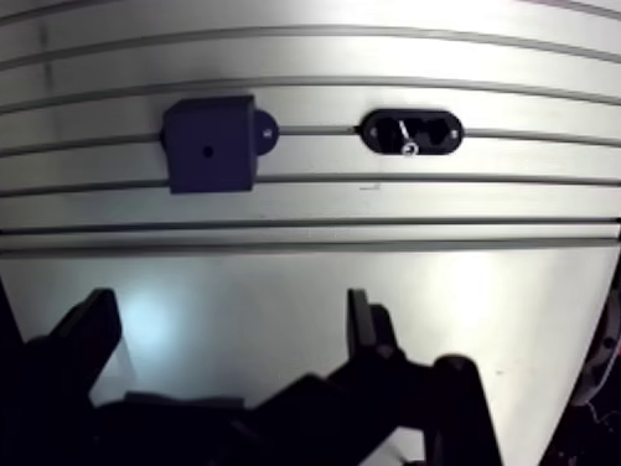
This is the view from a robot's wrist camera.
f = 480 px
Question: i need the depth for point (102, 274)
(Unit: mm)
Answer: 511 millimetres

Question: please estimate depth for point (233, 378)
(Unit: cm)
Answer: 58.1 centimetres

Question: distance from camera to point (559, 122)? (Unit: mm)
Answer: 459 millimetres

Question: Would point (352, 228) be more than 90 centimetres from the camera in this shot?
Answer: no

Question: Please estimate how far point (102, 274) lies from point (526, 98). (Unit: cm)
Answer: 50.7 centimetres

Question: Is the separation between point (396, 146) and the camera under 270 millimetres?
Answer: no

